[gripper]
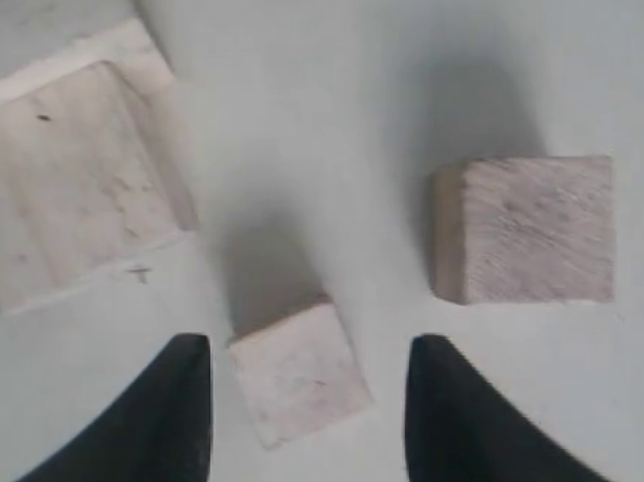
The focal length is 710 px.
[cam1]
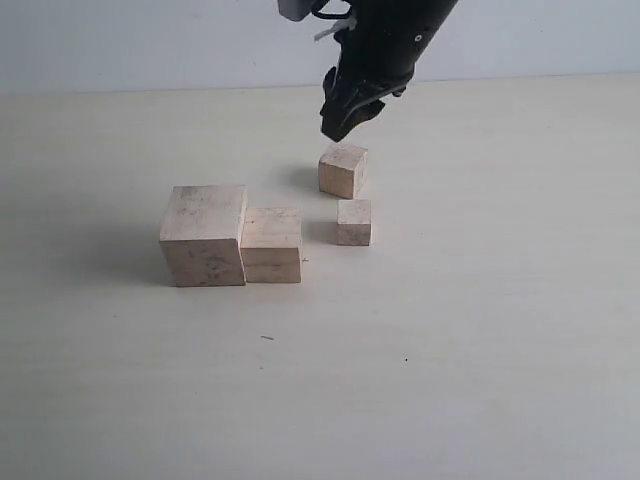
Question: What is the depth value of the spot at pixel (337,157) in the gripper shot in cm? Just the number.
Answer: 28.0

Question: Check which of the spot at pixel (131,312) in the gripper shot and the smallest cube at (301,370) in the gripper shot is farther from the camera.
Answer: spot at pixel (131,312) in the gripper shot

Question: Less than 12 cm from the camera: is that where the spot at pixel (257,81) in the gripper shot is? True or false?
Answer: false

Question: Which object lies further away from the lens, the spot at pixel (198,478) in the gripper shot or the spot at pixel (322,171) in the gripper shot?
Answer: spot at pixel (322,171) in the gripper shot

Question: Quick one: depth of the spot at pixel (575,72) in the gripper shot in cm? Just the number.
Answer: 28.3

